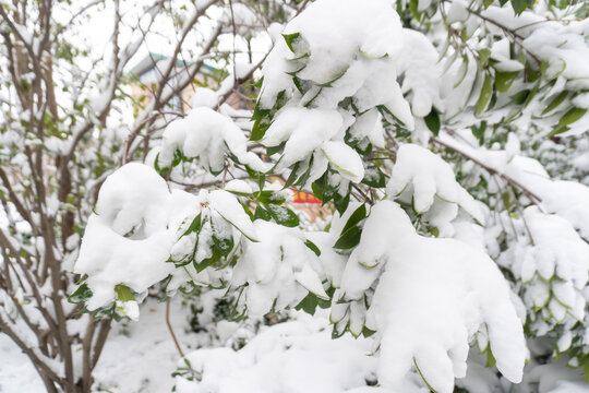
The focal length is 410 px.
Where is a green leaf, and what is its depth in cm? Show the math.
Pixel: (484, 95)
Endpoints: (478, 115), (489, 75)
Apparent size = √((489 − 478)² + (115 − 75)²) = 41 px
Physical size ≈ 9.0 cm
Distance from the camera = focal length × physical size / apparent size = 410 × 9.0 / 41 = 90.0 cm
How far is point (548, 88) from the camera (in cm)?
89.0
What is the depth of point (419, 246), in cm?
62.0
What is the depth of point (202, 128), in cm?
69.7
